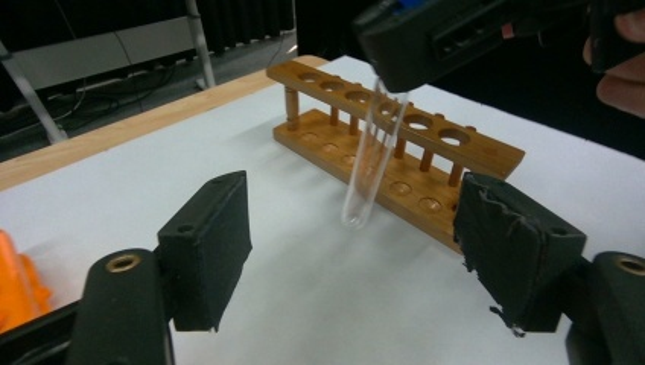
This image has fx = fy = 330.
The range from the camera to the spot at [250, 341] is 8.4 inches.
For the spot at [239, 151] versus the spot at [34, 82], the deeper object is the spot at [34, 82].
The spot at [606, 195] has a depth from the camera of 12.4 inches.
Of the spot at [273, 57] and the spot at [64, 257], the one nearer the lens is the spot at [64, 257].
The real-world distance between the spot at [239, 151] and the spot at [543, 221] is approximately 13.1 inches.
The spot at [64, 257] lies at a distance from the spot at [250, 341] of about 6.8 inches.
